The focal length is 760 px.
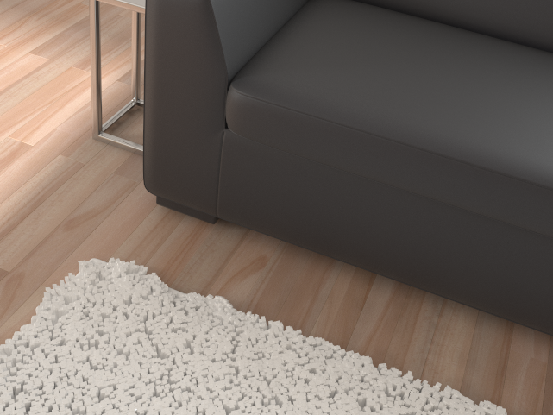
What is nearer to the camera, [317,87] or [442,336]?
[317,87]

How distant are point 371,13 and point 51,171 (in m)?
0.96

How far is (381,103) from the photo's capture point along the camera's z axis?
1632 millimetres

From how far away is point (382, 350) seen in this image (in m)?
1.74

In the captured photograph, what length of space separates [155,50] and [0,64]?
1017 mm

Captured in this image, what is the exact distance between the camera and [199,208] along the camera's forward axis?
1940 mm

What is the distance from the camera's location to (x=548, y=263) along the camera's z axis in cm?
162

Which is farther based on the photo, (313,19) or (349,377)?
(313,19)

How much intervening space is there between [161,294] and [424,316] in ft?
2.00

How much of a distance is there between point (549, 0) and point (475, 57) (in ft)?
0.85

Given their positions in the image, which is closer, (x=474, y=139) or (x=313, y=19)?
(x=474, y=139)

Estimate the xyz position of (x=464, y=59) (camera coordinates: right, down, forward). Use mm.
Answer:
(463, -359, 1819)

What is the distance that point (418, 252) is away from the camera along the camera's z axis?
1739 mm

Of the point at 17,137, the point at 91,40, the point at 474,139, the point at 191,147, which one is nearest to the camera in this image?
the point at 474,139

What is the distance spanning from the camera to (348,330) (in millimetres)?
1774

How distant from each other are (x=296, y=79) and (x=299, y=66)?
6cm

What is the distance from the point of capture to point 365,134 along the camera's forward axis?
158cm

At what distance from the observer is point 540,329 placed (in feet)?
5.72

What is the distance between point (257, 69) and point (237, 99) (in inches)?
3.7

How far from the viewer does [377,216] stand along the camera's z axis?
173 cm

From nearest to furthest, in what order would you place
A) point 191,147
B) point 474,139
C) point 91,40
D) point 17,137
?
point 474,139 < point 191,147 < point 91,40 < point 17,137

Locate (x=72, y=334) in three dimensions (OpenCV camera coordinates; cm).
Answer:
(-42, 25, 166)

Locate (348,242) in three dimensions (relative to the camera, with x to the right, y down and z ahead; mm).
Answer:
(168, 81, 1805)
